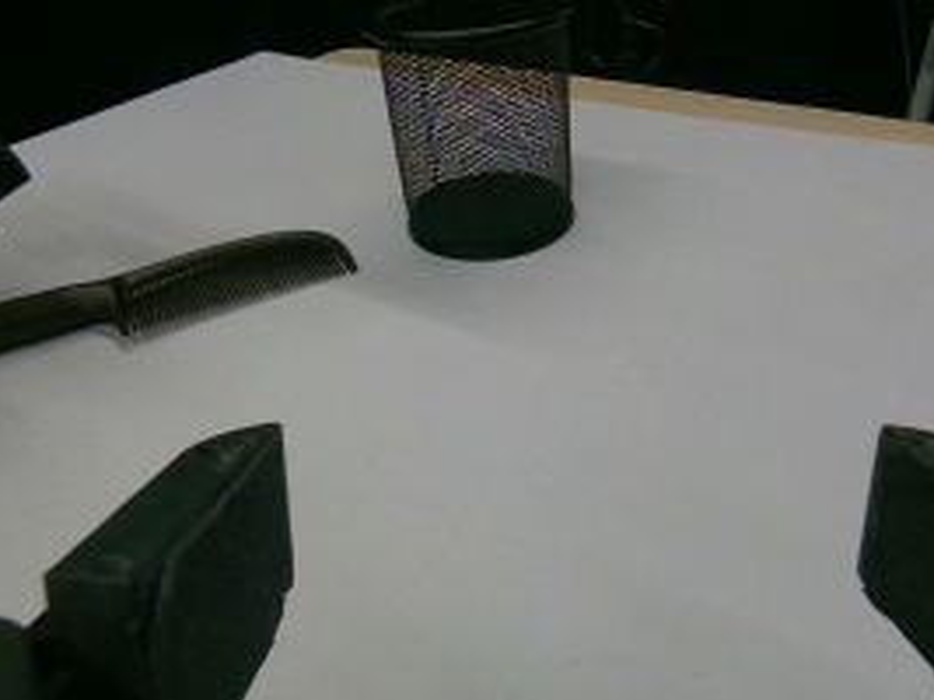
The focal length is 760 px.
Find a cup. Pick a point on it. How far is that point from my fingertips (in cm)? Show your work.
Where the fingertips would meet: at (568, 463), depth ≈ 11.2 cm
Cup: at (470, 50), depth ≈ 29.0 cm
Forward = object depth - fingertip depth = 29.0 - 11.2 = 17.8 cm
Right of the fingertips ≈ -2.3 cm
Down from the fingertips ≈ -14.7 cm
Straight-line distance = √(forward² + right² + down²) = √(17.8² + (-2.3)² + (-14.7)²) = 23.2 cm
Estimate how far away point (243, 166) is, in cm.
46.0
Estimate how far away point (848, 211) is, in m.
0.356
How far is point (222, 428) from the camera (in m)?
0.275
